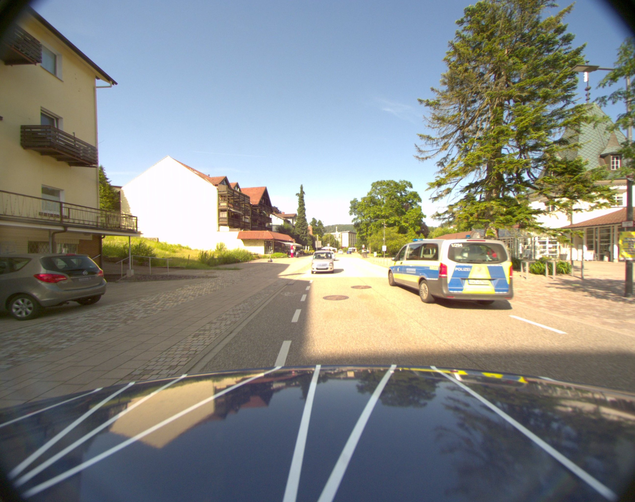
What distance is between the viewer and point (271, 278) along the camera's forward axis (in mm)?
14175

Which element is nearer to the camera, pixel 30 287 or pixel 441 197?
pixel 30 287

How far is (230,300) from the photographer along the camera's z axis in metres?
7.87

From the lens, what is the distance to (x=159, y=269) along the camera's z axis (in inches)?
691

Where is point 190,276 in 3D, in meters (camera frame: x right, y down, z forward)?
(-8.24, 1.47, 14.34)

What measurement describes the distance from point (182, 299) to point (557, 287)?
15033mm

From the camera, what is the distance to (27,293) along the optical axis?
5134mm

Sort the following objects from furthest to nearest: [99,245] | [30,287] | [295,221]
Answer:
[295,221], [99,245], [30,287]

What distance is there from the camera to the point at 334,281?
1226cm

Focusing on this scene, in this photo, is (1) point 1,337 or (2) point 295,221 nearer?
(1) point 1,337

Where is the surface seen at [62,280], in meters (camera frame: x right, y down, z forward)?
(-6.40, 0.66, 5.56)

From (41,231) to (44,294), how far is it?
18.4 feet

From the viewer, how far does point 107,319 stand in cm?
572

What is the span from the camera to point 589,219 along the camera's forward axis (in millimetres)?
22366

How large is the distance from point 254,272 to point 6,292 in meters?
12.6

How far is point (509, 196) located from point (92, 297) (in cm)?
1947

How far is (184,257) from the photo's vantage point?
26.3m

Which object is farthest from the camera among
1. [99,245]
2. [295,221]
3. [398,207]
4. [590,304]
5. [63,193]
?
[295,221]

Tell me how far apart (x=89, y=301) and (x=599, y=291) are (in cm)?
1712

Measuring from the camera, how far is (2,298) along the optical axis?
16.7ft

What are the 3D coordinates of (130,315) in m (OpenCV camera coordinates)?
(-5.09, 1.68, 6.04)

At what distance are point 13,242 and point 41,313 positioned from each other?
26.6ft

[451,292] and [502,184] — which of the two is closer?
[451,292]
